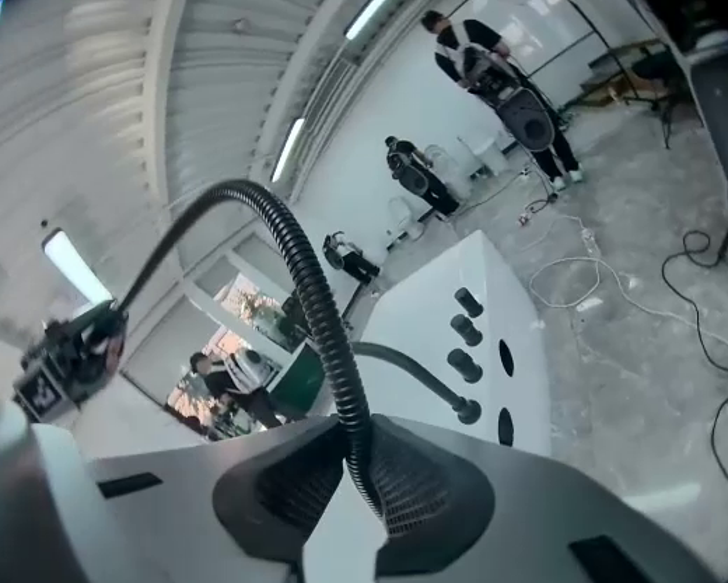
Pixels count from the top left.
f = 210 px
So how far away from us is the point at x=391, y=237 in this picture?
A. 9.79 meters B. 4.63 meters
B
Find which of the point at x=356, y=327 and the point at x=360, y=286 lies farther from the camera.
A. the point at x=356, y=327 B. the point at x=360, y=286
B
How far away from the viewer does the point at x=293, y=323 sit?
A. 3.60 meters B. 1.79 meters
A
dist the point at x=391, y=237 to the point at x=356, y=327?
A. 1.05 meters B. 1.56 meters C. 2.34 meters D. 0.70 meters
C
Depth of the point at x=454, y=163 from the viewer?
A. 17.28 meters B. 2.92 meters C. 5.29 meters D. 9.56 meters
B
Depth of the point at x=324, y=195 from the viewer?
A. 4.41 meters B. 11.64 meters C. 7.17 meters D. 18.91 meters
A
What is the direct line distance between the point at x=324, y=195 and the point at x=454, y=163?
A. 6.50 meters B. 4.19 meters C. 2.70 meters
C
